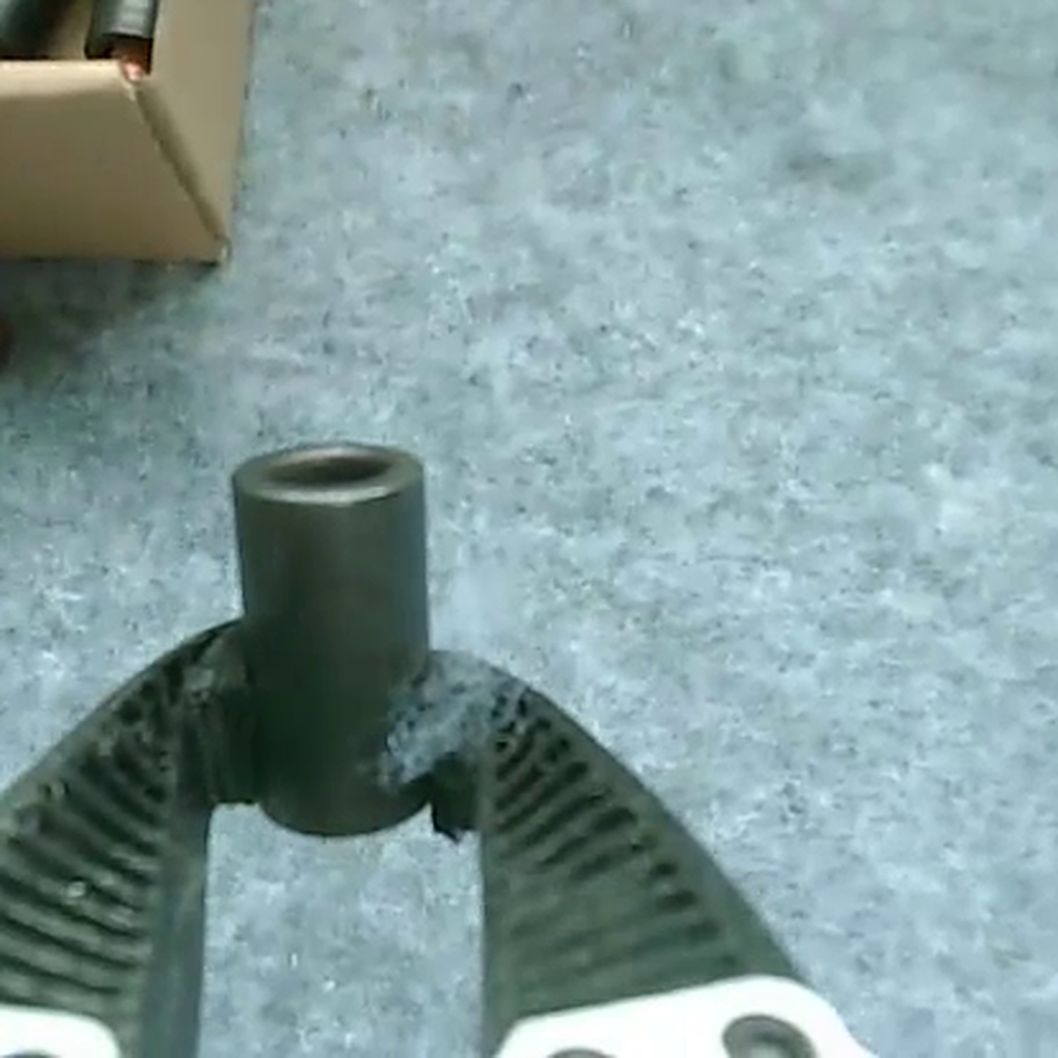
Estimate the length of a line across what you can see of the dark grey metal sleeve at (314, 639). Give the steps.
True span ~ 1.9 cm
Endpoints: (235, 639), (427, 639)
Span in pixels = 427 - 235 = 192 px
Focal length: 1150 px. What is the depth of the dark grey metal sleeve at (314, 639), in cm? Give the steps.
Depth = focal length * true span / span in pixels = 1150 * 1.9 / 192 = 11.4 cm
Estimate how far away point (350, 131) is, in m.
0.198
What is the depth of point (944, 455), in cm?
17.4
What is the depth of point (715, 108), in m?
0.193
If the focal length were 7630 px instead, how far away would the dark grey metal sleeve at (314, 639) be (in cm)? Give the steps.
Depth = focal length * true span / span in pixels = 7630 * 1.9 / 192 = 75.5 cm
